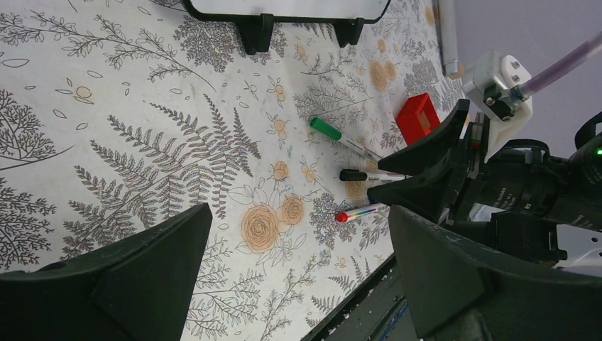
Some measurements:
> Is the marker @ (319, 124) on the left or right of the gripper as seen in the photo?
right
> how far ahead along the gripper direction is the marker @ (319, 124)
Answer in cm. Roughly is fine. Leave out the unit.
16
